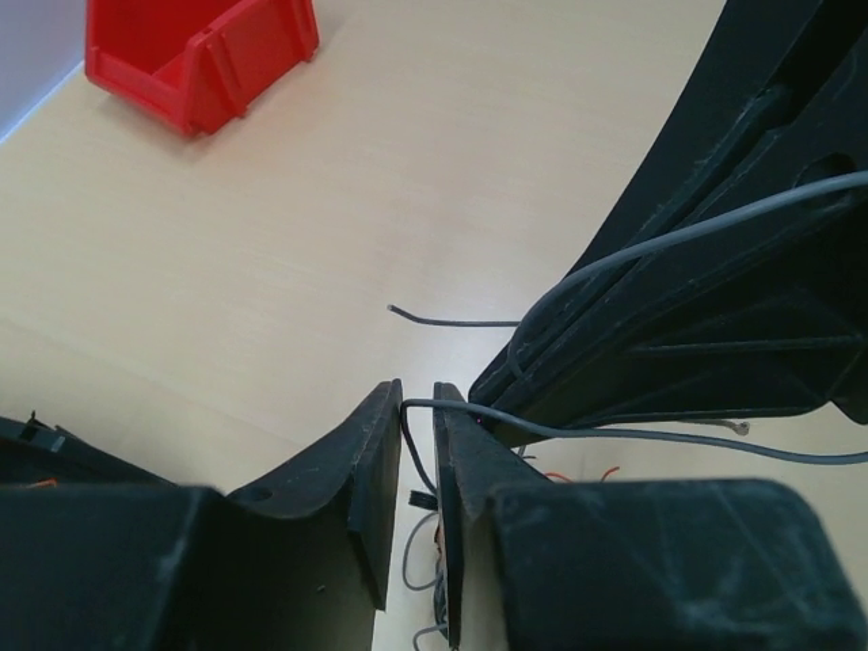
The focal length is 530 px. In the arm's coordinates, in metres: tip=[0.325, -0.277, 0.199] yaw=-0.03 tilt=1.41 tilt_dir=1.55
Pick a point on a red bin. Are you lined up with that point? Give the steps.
Red bin: pixel (187, 60)
Where the gripper would land if it went straight down: (437, 516)
Offset right in the image ≈ -0.180 m
Offset up in the image ≈ 0.309 m
Image right, in the arm's axes = (cos(yaw), sin(yaw)) = (cos(-0.03), sin(-0.03)) = (1.000, -0.030)
Image up, in the arm's axes = (-sin(yaw), cos(yaw)) = (0.030, 1.000)
Move = offset right × image right + offset up × image up = -0.180 × (1.000, -0.030) + 0.309 × (0.030, 1.000) = (-0.171, 0.314) m
Goal = tip + move = (0.325, -0.277) + (-0.171, 0.314) = (0.154, 0.037) m
Distance to move = √((-0.171)² + 0.314²) = 0.358 m
Lined up (within 0.02 m)? 0.358 ≥ 0.02, so no
